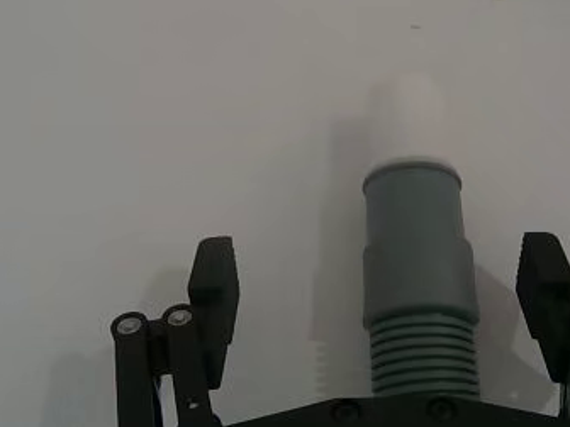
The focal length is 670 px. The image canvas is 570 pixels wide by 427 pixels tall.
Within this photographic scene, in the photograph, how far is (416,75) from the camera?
0.199 meters

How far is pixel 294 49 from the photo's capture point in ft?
0.738

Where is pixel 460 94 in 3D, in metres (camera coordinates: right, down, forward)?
(0.057, -0.039, 0.209)

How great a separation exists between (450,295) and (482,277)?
0.112 feet

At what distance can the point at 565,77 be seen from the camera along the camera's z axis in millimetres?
206

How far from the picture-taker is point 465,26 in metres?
0.220

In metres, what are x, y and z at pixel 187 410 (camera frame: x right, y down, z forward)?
(-0.018, 0.036, 0.128)

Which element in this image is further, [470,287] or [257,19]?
[257,19]

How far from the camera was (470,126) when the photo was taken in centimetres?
20.4

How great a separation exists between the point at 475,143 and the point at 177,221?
0.307 feet

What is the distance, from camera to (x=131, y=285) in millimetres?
198

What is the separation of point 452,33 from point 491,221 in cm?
7.1

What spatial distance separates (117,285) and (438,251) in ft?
0.311

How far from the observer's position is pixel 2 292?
0.203 m

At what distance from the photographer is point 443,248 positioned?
0.510 feet

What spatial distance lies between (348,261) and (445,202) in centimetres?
4.0

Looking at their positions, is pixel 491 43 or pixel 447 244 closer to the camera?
pixel 447 244

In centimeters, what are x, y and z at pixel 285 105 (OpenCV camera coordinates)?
(0.1, -3.5, 21.6)

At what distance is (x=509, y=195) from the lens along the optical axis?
7.56 inches
